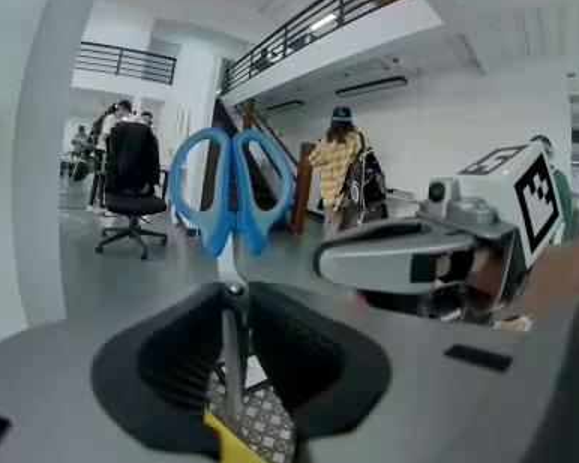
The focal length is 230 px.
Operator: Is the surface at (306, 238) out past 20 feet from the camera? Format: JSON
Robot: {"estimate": false}
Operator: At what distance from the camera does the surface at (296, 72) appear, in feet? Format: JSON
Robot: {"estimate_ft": 9.6}
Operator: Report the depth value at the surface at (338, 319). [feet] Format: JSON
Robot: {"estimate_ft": 0.3}
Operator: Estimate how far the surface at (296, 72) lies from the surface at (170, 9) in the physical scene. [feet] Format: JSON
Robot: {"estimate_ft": 14.0}
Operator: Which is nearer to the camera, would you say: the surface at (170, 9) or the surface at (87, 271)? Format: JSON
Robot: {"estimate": "surface at (87, 271)"}
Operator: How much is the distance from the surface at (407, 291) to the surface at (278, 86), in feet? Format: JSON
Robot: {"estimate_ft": 13.8}
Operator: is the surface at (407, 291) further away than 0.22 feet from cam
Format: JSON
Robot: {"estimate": true}
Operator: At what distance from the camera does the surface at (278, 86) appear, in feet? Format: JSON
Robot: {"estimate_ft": 11.3}
